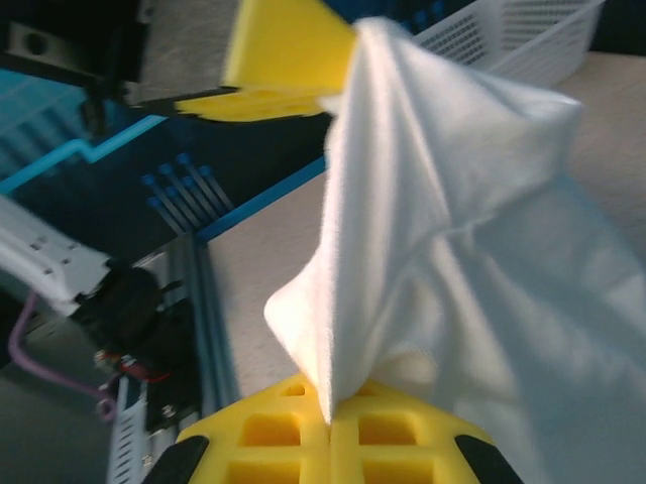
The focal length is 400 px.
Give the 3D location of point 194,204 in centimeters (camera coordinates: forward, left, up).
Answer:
(75.2, 24.8, 8.0)

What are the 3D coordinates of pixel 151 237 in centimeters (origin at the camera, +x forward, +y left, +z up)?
(75.6, 33.2, 1.7)

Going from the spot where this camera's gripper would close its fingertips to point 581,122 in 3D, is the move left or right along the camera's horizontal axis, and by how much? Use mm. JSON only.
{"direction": "right", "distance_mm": 337}

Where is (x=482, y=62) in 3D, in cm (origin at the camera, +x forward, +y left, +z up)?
(75.1, -30.3, 35.3)

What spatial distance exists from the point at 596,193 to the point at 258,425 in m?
0.472

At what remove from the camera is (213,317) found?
0.544m

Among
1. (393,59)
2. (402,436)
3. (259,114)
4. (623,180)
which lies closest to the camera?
(402,436)

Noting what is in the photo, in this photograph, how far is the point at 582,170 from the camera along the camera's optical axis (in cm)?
45.1

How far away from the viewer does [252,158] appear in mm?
746

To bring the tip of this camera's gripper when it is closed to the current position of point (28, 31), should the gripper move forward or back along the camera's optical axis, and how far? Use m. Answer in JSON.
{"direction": "forward", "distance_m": 0.024}

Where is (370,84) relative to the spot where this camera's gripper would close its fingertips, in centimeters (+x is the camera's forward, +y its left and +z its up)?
(1.1, -1.1, 7.7)

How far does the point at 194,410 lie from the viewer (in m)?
0.434

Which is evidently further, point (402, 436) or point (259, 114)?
point (259, 114)

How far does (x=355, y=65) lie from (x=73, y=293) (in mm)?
398

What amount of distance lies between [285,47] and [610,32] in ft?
2.342

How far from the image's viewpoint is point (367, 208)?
0.088 meters

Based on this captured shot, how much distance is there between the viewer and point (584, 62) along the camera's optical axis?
0.615 m

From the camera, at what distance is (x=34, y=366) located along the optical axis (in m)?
0.346

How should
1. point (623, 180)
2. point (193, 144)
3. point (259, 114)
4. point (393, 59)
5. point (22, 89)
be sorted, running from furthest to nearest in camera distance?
1. point (193, 144)
2. point (22, 89)
3. point (623, 180)
4. point (259, 114)
5. point (393, 59)

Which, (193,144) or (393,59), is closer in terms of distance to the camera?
(393,59)

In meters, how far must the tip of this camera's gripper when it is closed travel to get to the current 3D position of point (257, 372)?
0.370

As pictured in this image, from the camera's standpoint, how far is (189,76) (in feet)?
0.368

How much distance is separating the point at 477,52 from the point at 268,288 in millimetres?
602

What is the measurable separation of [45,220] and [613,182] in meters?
0.835

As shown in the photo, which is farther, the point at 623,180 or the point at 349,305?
the point at 623,180

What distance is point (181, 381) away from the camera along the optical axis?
0.465 meters

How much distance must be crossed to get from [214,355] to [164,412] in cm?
8.3
